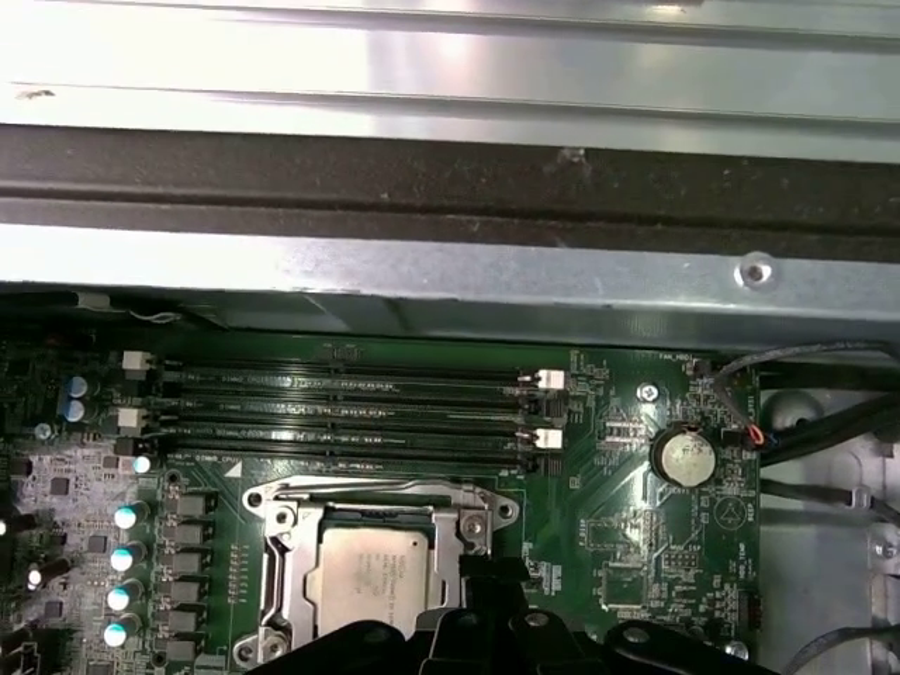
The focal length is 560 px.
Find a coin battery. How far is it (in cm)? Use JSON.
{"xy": [688, 457], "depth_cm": 20.4}
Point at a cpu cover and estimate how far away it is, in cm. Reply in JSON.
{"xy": [286, 542], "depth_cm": 20.4}
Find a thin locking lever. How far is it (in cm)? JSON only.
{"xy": [377, 487], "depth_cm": 20.6}
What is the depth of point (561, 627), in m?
0.107
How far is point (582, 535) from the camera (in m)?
0.208
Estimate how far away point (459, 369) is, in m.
0.210
